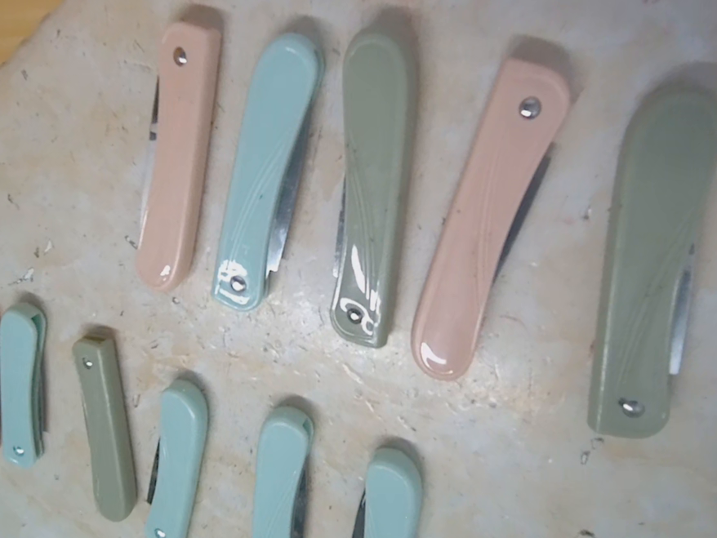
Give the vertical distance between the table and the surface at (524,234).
0mm.

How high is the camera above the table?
181mm.

